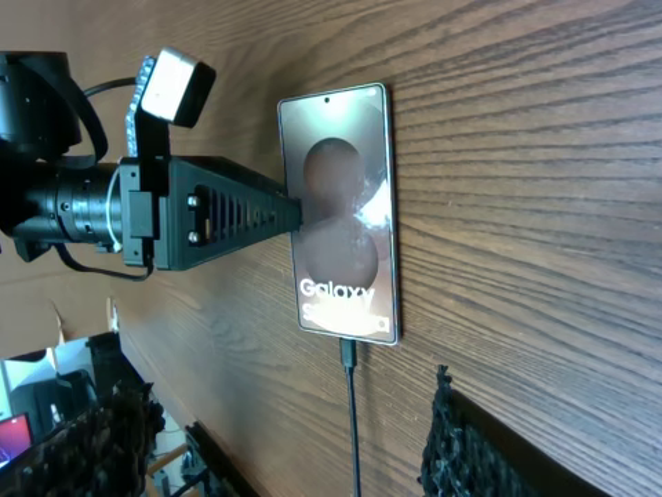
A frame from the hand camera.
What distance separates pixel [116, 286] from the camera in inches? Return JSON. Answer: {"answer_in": 35.1}
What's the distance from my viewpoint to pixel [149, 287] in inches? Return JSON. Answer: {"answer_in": 28.0}
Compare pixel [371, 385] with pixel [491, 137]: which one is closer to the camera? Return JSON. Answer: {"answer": "pixel [491, 137]"}
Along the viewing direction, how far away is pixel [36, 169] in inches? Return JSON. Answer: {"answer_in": 10.8}
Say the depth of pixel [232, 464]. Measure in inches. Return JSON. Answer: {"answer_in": 22.3}
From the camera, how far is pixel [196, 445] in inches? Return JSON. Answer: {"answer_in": 23.9}
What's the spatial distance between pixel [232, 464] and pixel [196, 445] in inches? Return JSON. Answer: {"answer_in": 2.8}
